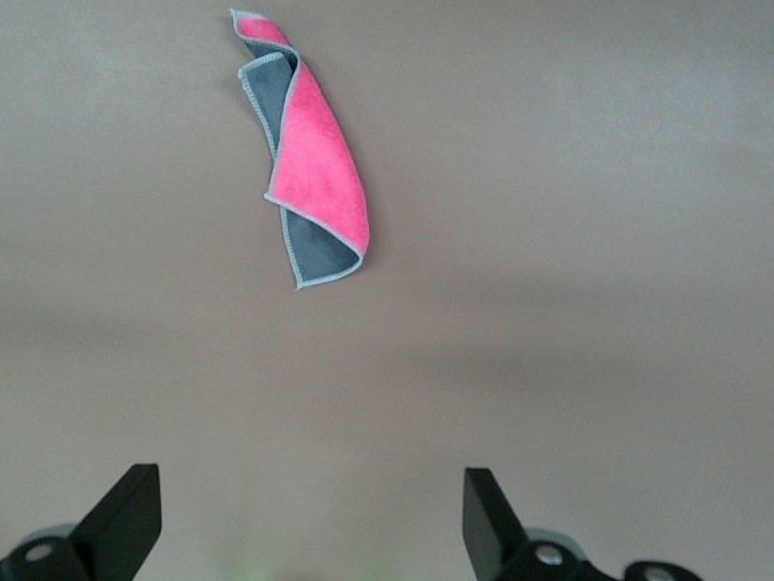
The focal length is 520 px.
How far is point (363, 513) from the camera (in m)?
0.646
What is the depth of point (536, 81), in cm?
52.0
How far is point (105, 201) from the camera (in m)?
0.541
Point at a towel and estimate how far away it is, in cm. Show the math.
Pixel: (316, 188)
Endpoints: (249, 12), (344, 276)
Size in pixels = √((344 − 249)² + (276 − 12)²) = 281 px
Physical size ≈ 27.7 cm
Distance = focal length × physical size ÷ size in pixels = 520 × 27.7 ÷ 281 = 51.3 cm
